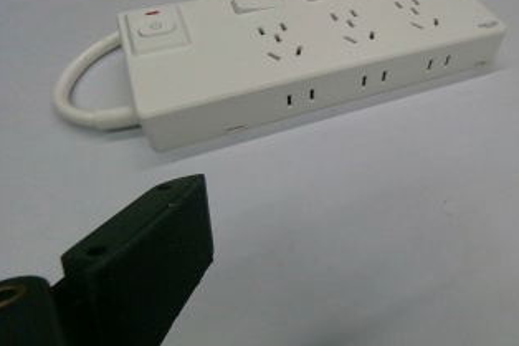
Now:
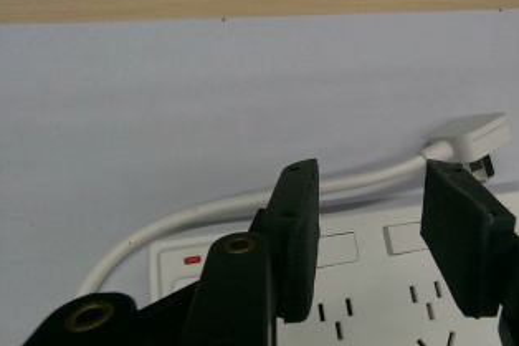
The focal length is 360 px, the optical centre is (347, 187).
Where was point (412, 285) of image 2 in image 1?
[332, 12]
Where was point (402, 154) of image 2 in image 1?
out of view
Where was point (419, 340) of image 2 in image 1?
[346, 36]
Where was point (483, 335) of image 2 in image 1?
[398, 30]
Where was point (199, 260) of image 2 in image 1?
[158, 12]
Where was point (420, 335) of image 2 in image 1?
[347, 34]
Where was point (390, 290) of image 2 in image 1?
[315, 16]
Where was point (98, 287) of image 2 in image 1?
[81, 73]
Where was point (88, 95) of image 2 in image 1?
out of view
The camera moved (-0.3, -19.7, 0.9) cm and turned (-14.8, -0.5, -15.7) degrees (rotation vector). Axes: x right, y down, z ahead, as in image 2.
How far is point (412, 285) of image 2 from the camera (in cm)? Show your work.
Same point in image 1: (332, 12)
Lens distortion: small
Corrected for the turn = (332, 12) rotated by (14.8, 0.5, 15.7) degrees = (404, -118)
Parallax in y = -118 − 285 = -403 px
Pixels from centre = -118 − 187 = -305 px
Depth = (focal length × move down − pixels from centre × move ahead) ÷ parallax = (360 × (-19.7) − (-305) × 0.9) ÷ (-403) = (-7092 − (-274.5)) ÷ (-403) = -6817.5 ÷ (-403) = 16.9 cm
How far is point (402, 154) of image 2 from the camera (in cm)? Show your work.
Same point in image 1: out of view, so can't triangulate
Estimated depth ≈ 21.6 cm
